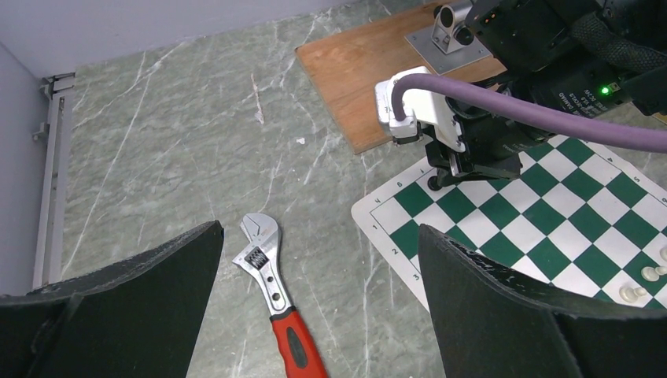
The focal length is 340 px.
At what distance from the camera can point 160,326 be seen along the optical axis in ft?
0.318

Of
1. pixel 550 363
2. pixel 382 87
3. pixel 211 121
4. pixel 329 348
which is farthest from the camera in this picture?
pixel 211 121

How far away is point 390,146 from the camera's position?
0.465m

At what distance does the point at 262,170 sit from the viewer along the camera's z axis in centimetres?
45.6

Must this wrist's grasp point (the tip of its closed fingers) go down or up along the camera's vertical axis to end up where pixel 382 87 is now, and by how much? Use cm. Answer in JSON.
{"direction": "up", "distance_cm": 10.4}

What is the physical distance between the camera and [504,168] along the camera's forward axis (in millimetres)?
303

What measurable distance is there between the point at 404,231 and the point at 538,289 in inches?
13.08

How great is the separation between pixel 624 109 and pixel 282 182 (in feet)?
1.622

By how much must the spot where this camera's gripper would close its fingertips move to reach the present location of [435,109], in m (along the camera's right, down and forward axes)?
(0.086, -0.080, 0.113)

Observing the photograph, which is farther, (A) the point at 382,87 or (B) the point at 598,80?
(A) the point at 382,87

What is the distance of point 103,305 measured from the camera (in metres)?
0.072

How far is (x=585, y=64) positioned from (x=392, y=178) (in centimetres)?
24.7

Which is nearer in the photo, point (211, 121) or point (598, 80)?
point (598, 80)

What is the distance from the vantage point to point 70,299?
0.066 m

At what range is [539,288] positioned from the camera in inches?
3.14

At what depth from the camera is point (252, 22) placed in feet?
1.942

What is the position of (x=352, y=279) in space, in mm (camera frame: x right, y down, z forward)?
(23, 100, 384)

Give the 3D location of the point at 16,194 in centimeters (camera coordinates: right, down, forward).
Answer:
(-42.3, 0.4, 45.0)

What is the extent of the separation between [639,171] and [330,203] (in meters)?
0.400

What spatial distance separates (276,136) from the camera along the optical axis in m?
0.480

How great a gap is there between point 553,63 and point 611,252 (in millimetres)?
278

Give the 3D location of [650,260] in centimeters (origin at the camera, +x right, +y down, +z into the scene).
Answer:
(36.0, 7.8, 38.0)

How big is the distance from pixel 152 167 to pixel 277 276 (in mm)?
240

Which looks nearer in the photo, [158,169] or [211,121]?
[158,169]

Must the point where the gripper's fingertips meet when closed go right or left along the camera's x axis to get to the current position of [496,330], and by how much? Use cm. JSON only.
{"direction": "right", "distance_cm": 4.4}

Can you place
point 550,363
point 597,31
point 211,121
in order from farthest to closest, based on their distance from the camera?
point 211,121
point 597,31
point 550,363

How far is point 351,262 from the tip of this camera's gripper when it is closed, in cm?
25.4
